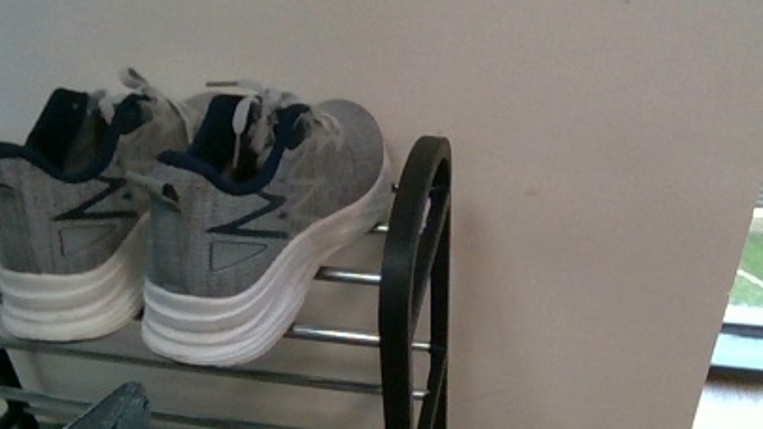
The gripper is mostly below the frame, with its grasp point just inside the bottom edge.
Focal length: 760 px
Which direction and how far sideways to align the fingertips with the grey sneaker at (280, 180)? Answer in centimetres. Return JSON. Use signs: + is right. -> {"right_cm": -7.6}
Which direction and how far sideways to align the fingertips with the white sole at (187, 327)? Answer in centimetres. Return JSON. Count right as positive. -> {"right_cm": -12.8}
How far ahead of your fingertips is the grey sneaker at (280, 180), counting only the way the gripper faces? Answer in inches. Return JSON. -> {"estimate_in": 12.0}
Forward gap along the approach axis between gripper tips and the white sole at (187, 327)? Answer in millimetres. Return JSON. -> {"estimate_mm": 265}
